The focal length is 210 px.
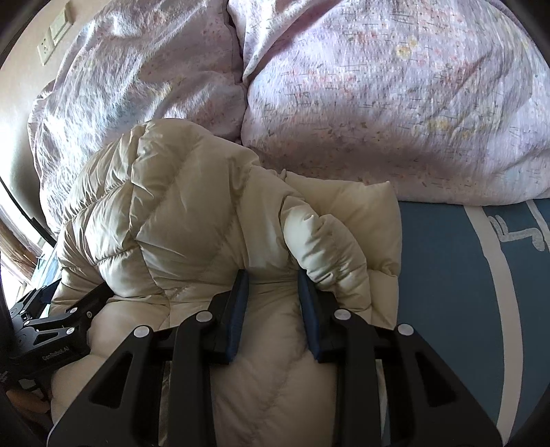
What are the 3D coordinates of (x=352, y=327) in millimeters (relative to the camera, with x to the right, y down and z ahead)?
(28, 37, 65)

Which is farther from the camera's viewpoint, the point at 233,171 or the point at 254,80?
the point at 254,80

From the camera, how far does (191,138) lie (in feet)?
0.349

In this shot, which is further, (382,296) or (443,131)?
(443,131)

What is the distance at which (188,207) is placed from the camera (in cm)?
9.5

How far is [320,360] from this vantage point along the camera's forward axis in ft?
0.201

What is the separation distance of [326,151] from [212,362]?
0.174 meters

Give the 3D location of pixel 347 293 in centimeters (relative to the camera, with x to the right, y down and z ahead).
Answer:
(3.2, 3.0, 8.3)

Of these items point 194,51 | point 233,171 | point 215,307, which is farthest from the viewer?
point 194,51

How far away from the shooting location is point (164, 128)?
10.4 centimetres

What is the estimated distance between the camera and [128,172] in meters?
0.098

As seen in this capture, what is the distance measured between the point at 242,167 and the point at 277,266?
5.3 centimetres

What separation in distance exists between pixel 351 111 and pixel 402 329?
153 millimetres

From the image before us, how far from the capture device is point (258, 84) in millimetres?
174

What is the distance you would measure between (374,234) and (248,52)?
0.650 ft

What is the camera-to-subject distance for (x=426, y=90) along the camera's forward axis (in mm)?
101

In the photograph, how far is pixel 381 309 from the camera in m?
0.087

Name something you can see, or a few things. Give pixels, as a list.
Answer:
- wall socket (46, 51)
